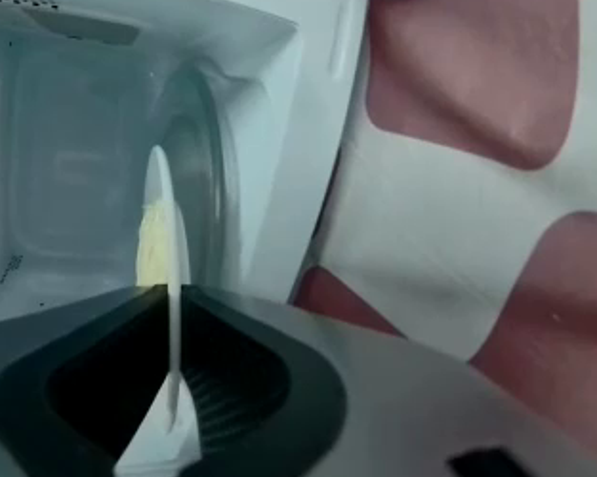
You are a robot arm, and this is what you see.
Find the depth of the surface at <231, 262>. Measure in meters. 0.133 m
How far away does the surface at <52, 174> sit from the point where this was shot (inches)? 9.6 in
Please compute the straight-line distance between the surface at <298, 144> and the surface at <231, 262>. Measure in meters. 0.061 m
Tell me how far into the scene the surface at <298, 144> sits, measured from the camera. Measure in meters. 0.108 m
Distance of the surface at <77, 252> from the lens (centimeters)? 30.9 cm
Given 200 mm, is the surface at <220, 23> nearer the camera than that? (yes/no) yes
